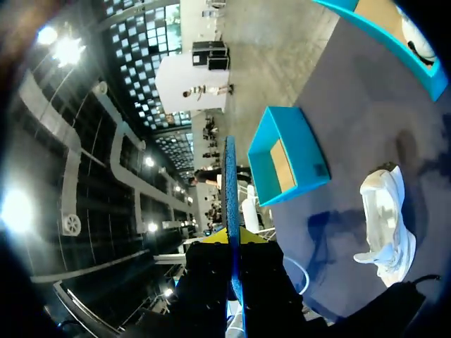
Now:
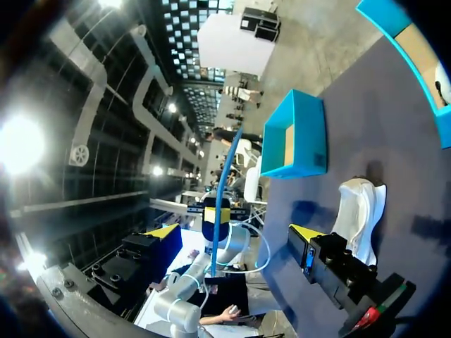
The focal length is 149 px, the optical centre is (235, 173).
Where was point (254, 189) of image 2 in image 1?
[255, 219]
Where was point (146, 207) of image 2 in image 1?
[152, 265]
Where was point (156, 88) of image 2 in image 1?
[128, 145]
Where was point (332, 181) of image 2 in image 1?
[341, 185]
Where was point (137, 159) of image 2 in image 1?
[129, 219]
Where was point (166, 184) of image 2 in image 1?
[165, 238]
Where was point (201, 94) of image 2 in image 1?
[173, 141]
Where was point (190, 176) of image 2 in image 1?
[186, 224]
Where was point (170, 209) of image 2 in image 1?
[176, 261]
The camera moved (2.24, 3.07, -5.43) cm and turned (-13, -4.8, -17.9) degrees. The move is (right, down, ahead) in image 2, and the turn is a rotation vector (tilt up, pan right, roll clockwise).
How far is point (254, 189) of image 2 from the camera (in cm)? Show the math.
Match in image 1: (255, 219)
Lens distortion: small
With the camera's turn undone = (255, 219) rotated by (13, 4.8, 17.9) degrees = (257, 190)
Parallax in x = 257 - 254 = 3 px, too small to triangulate
Depth by eye ≈ 180.6 cm
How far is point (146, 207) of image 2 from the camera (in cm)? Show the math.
Match in image 1: (152, 265)
Lens distortion: too large to triangulate
Depth by eye ≈ 596.0 cm
